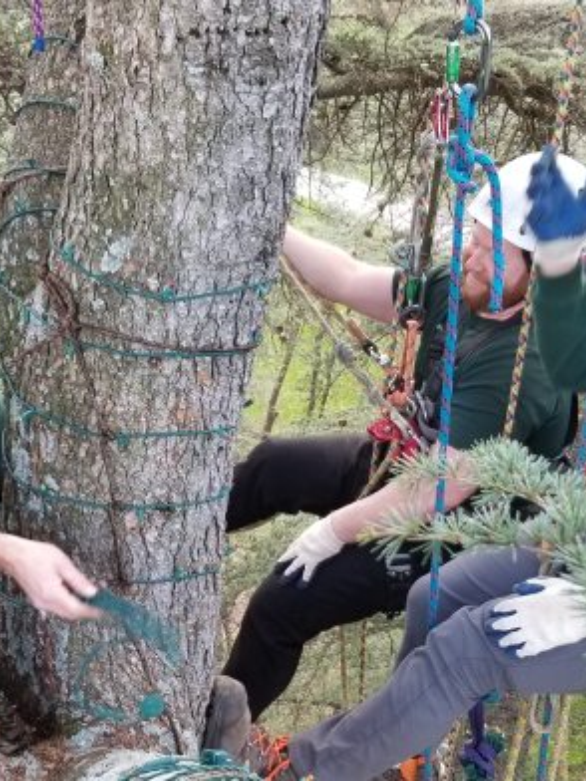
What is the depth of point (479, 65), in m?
2.18
